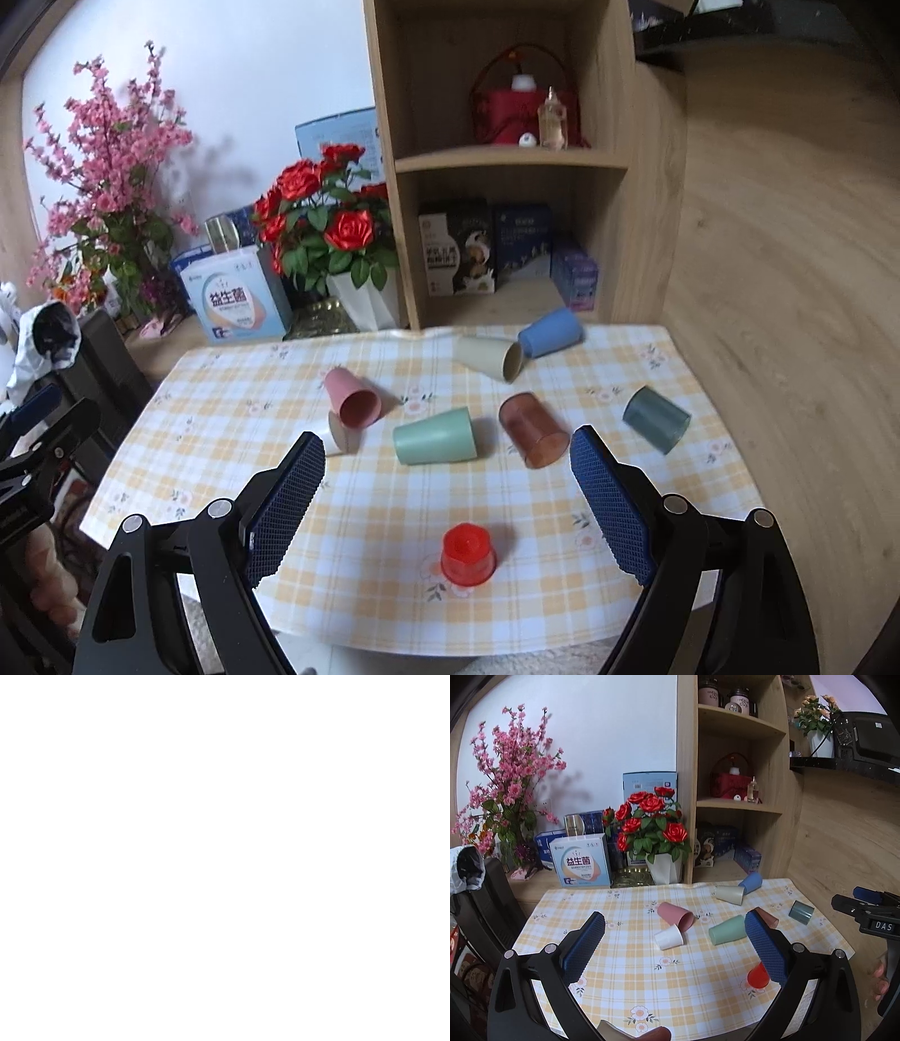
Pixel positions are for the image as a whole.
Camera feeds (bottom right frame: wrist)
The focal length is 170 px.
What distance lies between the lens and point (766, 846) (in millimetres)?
795

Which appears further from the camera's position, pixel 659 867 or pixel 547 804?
pixel 547 804

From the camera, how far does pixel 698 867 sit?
0.94 meters

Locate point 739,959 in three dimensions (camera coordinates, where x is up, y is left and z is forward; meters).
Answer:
(-0.272, -0.184, 0.407)

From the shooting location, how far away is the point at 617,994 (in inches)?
12.08

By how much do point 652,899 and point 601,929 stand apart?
568 mm

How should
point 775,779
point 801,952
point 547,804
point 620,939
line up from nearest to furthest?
point 801,952 → point 620,939 → point 775,779 → point 547,804

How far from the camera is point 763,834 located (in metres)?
0.81

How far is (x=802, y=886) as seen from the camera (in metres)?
0.67

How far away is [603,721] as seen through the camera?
2.173 feet

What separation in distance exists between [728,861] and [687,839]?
18.78 inches

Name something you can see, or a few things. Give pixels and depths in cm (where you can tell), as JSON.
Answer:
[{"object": "white-blue box", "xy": [581, 859], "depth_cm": 70.5}, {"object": "black chair", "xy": [492, 900]}, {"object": "pink blossom plant", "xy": [506, 787]}]

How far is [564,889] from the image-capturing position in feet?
2.25

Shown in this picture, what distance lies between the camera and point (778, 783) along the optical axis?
2.057 feet

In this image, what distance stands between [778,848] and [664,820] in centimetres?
56.7

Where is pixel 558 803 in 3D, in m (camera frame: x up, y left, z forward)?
(0.351, 0.690, 0.832)

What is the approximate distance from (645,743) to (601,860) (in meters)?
0.65

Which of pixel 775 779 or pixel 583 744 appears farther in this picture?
pixel 583 744
